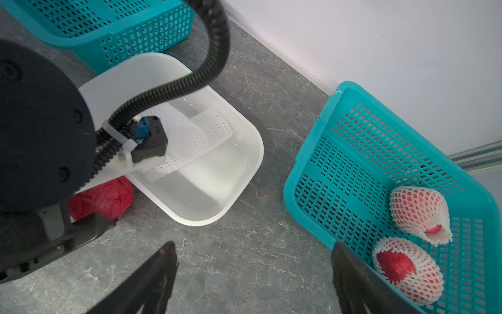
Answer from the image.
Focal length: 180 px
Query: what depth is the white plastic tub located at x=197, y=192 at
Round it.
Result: roughly 28 cm
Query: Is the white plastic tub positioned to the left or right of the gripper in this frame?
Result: left
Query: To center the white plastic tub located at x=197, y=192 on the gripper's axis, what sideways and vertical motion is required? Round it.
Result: left: 9 cm, down: 9 cm
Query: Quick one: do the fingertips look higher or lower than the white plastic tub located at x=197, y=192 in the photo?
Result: lower
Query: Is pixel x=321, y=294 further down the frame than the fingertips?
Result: yes
